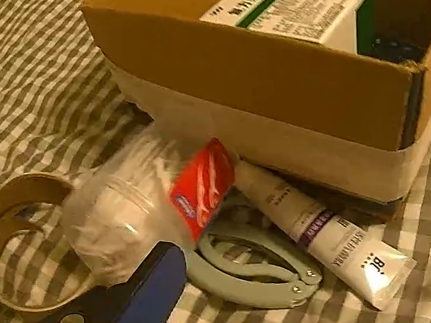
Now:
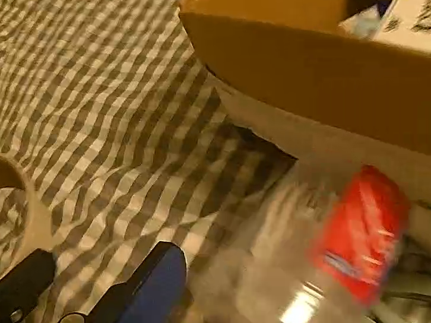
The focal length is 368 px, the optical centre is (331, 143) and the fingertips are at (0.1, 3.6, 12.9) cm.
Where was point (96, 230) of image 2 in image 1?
[15, 176]
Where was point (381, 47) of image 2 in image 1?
[198, 25]
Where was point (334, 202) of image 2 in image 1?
[180, 158]
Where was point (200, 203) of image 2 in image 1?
[92, 160]
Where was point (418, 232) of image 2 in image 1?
[243, 186]
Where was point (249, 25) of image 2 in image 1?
[126, 15]
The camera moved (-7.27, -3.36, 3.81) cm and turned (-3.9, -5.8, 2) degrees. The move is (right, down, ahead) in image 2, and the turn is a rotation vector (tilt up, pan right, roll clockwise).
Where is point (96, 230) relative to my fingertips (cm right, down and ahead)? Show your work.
In image 1: (15, 176)
Lens distortion: large, but it has little effect on this depth
Corrected for the turn = (15, 176) rotated by (3.9, 5.8, -2) degrees = (77, 159)
Parallax in y = 159 - 230 = -71 px
Pixels from centre = 159 - 143 = 16 px
Depth = (focal length * move down - pixels from centre * move ahead) / parallax = (368 * (-3.36) - 16 * 3.81) / (-71) = (-1236.48 - 60.96) / (-71) = -1297.44 / (-71) = 18.3 cm
Right of the camera: about -14.1 cm
Down from the camera: about 5.2 cm
Offset = (right, down, depth) - fingertips = (-14.1, 5.2, 18.3) - (0.1, 3.6, 12.9) = (-14.2, 1.6, 5.4) cm
Between the fingers? no
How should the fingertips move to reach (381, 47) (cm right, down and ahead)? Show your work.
In image 1: (198, 25)
Lens distortion: too large to triangulate
Depth by eye: about 11.6 cm
Right of the camera = (x - centre x) * depth / focal length = (381 - 331) * 11.6 / 368 = 1.6 cm
Down from the camera = (y - centre y) * depth / focal length = (47 - 143) * 11.6 / 368 = -3.0 cm
Offset = (right, down, depth) - fingertips = (1.6, -3.0, 11.6) - (0.1, 3.6, 12.9) = (1.5, -6.6, -1.3) cm
Between the fingers? no
